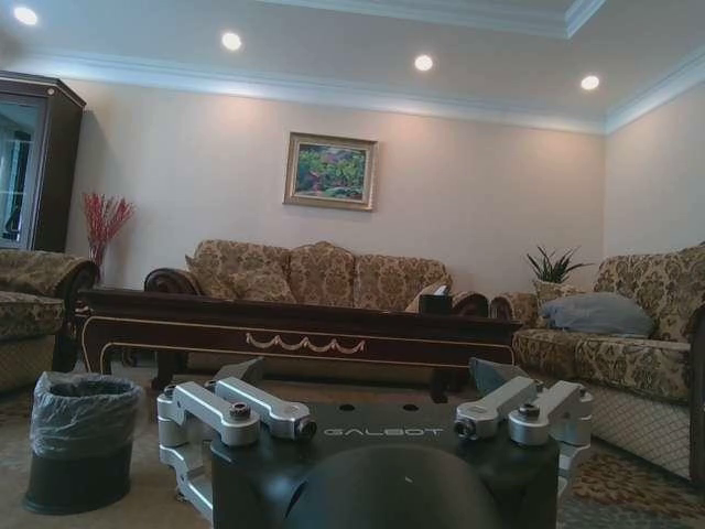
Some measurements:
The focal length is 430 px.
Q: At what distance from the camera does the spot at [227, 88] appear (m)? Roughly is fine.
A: Roughly 3.8m
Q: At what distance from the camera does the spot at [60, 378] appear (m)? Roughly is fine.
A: Roughly 1.1m
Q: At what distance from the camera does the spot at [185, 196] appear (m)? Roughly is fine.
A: Roughly 3.7m
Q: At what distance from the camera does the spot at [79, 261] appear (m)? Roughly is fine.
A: Roughly 2.2m
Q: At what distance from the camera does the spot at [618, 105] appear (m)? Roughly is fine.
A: Roughly 3.9m
